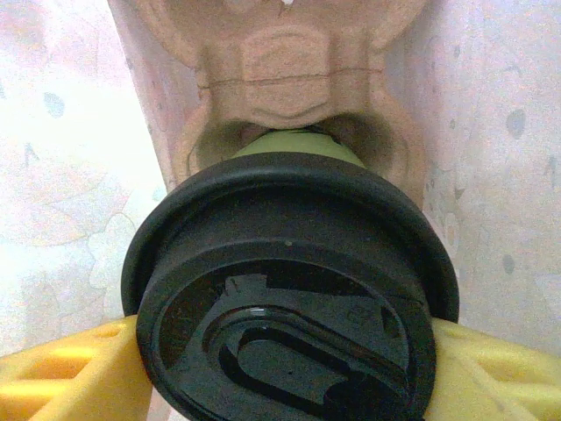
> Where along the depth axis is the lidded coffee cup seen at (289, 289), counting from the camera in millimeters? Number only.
71
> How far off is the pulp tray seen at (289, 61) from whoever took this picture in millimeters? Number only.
129
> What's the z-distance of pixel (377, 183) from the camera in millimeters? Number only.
76
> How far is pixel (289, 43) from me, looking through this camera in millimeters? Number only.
126
